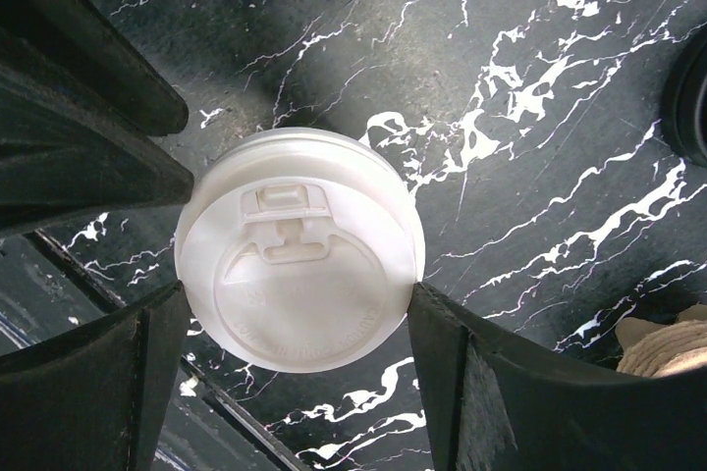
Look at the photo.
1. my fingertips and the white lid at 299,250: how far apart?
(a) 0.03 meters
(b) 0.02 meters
(b) 0.02 meters
